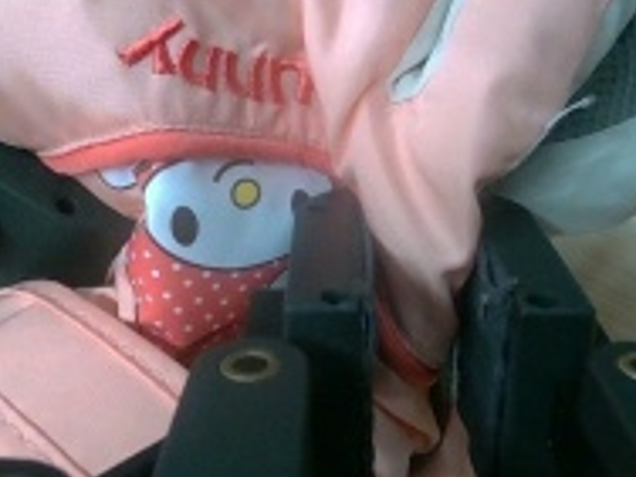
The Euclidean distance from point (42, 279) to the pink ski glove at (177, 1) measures 4.2 centimeters.
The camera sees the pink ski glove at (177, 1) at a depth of 8.2 centimeters.
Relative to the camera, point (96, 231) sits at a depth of 9.4 centimeters.
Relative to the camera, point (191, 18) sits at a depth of 8.3 centimeters.
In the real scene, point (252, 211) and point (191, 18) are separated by 2.3 centimeters, point to point.
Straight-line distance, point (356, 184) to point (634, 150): 3.6 centimeters.
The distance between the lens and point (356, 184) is 9.1 centimeters.
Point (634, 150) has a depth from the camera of 9.3 centimeters.
